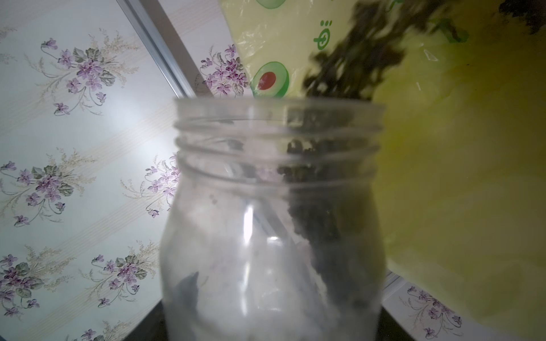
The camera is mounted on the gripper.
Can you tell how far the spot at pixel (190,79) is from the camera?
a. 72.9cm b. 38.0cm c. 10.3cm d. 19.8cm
b

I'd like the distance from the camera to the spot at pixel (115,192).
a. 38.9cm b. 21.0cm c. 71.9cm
a

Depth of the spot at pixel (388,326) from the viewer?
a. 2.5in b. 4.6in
a

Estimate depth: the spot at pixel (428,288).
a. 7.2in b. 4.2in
b

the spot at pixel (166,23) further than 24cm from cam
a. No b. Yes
b

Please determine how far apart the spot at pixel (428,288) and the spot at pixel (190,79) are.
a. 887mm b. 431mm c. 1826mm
b

